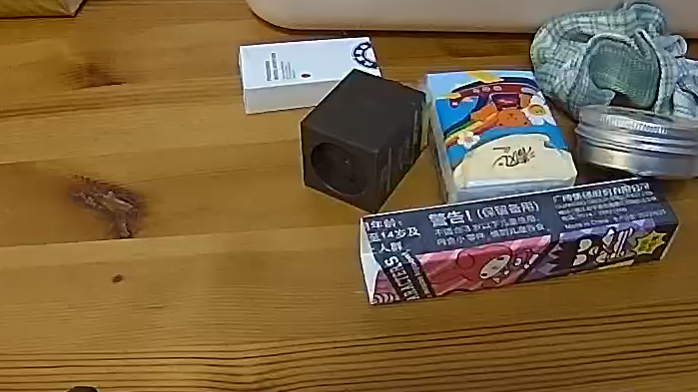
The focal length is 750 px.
Out of the green checked cloth and the long cartoon-printed box at pixel (591, 226), which is closer in?
Answer:
It's the long cartoon-printed box.
the long cartoon-printed box at pixel (591, 226) how wide
Answer:
2.9 cm, roughly.
